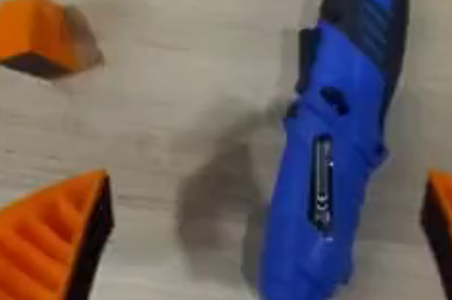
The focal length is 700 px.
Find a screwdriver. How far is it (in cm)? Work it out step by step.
Location: (337, 127)
Edges: (285, 133), (385, 152)
Size in pixels = sqrt((385 - 285)^2 + (152 - 133)^2) = 102 px
Physical size ≈ 5.4 cm
Depth = focal length * physical size / size in pixels = 700 * 5.4 / 102 = 37.1 cm
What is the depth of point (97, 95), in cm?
39.8
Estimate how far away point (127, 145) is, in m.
0.398
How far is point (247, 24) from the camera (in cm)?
39.7
